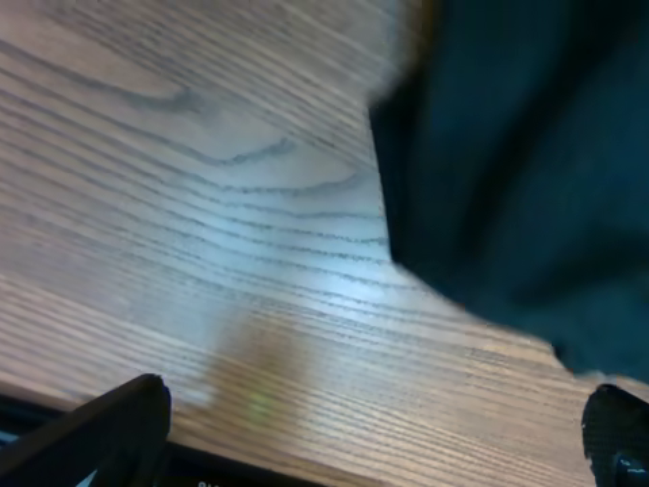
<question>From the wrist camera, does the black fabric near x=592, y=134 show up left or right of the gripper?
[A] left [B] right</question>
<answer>[B]</answer>
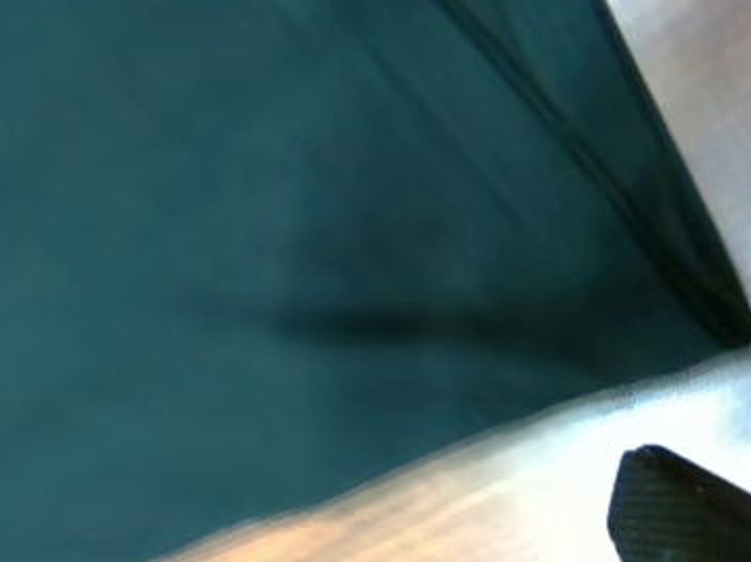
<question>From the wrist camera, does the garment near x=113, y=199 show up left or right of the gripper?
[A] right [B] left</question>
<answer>[B]</answer>
